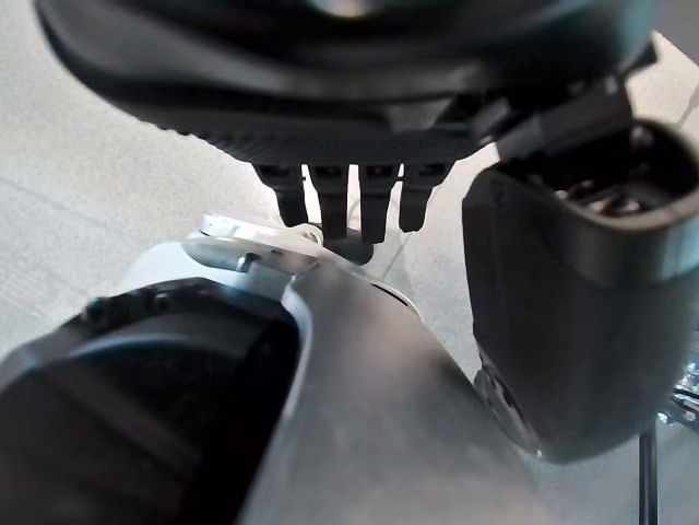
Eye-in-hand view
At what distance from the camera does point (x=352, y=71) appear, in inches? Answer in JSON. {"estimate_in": 1.9}
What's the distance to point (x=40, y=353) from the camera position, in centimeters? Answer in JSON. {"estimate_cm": 7.2}
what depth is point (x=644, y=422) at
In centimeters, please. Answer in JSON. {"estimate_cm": 6.2}
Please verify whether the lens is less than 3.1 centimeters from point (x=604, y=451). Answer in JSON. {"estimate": false}
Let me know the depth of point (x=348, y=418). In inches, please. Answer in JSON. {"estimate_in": 2.5}
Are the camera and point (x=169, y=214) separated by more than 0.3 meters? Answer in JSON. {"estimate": true}
